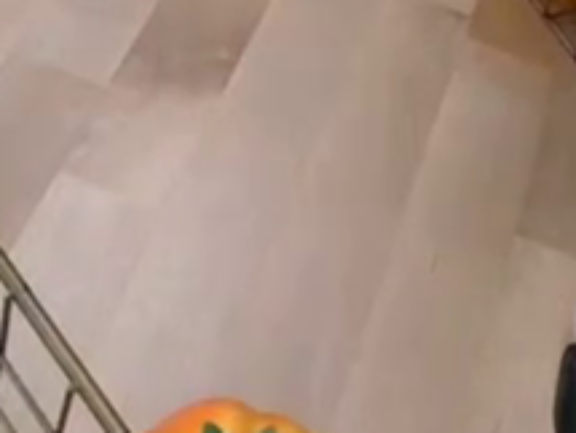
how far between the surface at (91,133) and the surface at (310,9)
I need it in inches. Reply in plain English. A string stretched from the surface at (91,133) to the surface at (310,9) would measure 5.4 inches.
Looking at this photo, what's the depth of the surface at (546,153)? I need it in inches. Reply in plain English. Measured from the camera, the surface at (546,153) is 17.7 inches away.
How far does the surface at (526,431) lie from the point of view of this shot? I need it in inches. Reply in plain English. The camera is separated from the surface at (526,431) by 14.5 inches.
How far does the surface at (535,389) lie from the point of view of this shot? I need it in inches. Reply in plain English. The surface at (535,389) has a depth from the camera of 15.0 inches.
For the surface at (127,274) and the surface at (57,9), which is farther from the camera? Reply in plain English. Between the surface at (57,9) and the surface at (127,274), the one that lies farther from the camera is the surface at (57,9).
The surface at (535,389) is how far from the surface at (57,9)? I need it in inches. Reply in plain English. The direct distance between the surface at (57,9) and the surface at (535,389) works out to 10.9 inches.
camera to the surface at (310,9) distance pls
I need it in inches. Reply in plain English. The range from the camera to the surface at (310,9) is 18.5 inches.
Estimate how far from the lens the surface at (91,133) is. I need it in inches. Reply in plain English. The photo places the surface at (91,133) at a depth of 15.8 inches.
